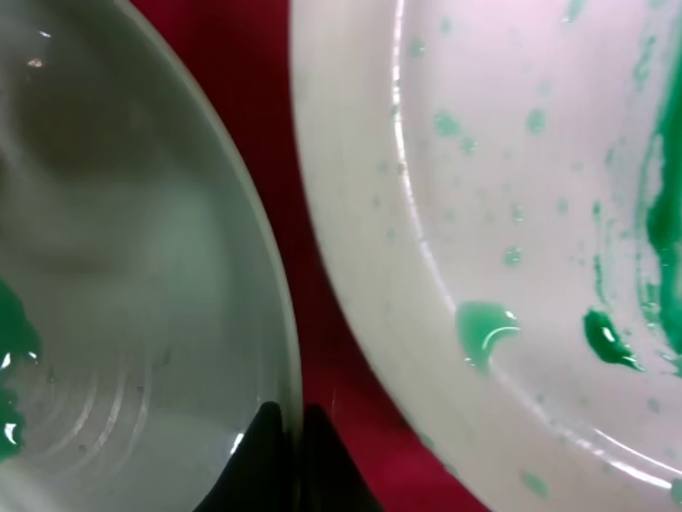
**Question:** How far is it from the surface at column 448, row 381 over to the surface at column 363, row 384 in mm?
**Answer:** 17mm.

**Question:** How far is it from the surface at column 250, row 371 over to the surface at column 76, row 482 in mm?
**Answer:** 56mm.

**Question:** How far is it from the surface at column 586, row 384 over to the surface at column 401, row 369 in mm?
**Answer:** 33mm.

**Question:** How far does the surface at column 250, row 371 lie from the point of view of this shot in mm?
**Answer:** 95mm.

